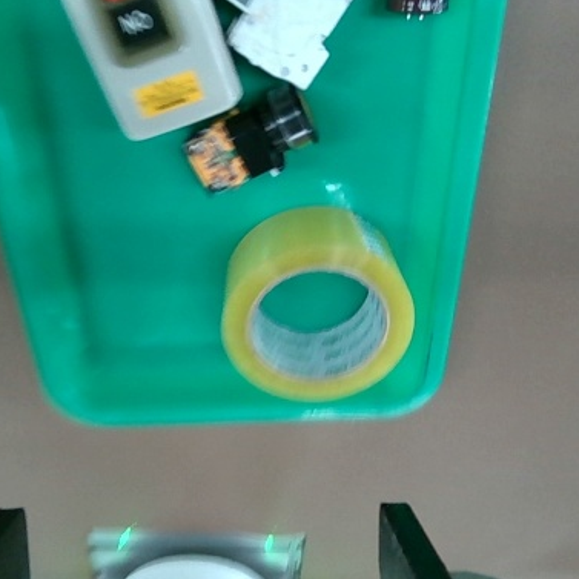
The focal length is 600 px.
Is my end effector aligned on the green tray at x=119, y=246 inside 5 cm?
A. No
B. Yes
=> A
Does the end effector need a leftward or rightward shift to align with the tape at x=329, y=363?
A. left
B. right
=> B
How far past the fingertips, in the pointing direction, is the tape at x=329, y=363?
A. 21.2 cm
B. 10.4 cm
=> A
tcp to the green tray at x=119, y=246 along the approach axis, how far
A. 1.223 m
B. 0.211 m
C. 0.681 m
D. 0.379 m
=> B
